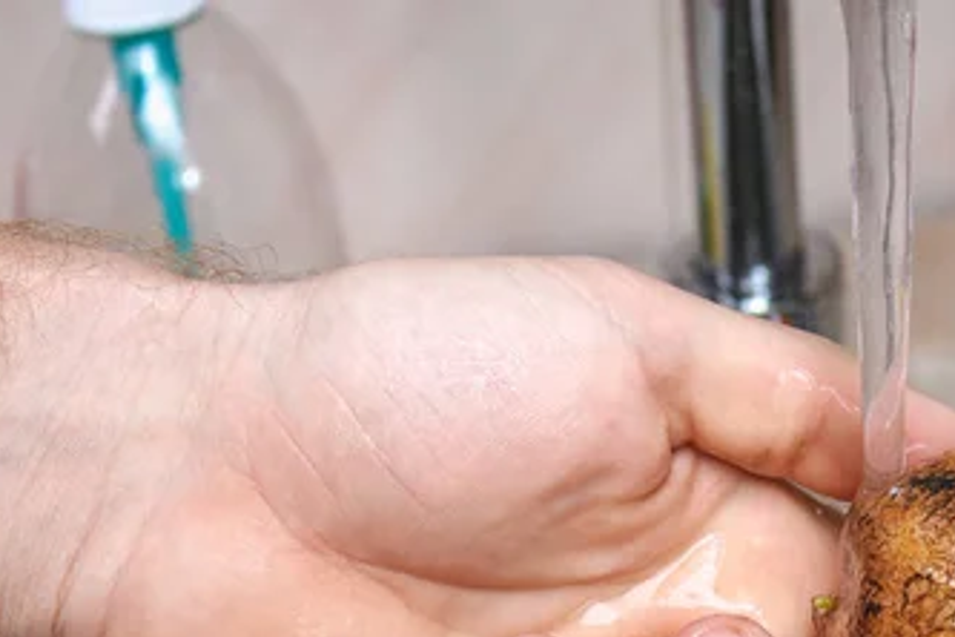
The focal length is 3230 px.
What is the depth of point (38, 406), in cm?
62.0
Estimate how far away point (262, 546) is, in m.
0.631
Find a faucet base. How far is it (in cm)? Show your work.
Pixel: (778, 288)
Opposite edges: (669, 276), (844, 296)
Size in the image = √((844 − 669)² + (296 − 276)²) = 176 px
Real size ≈ 4.1 cm
Depth = focal length × real size ÷ size in the image = 3230 × 4.1 ÷ 176 = 75.2 cm
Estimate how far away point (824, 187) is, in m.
0.881
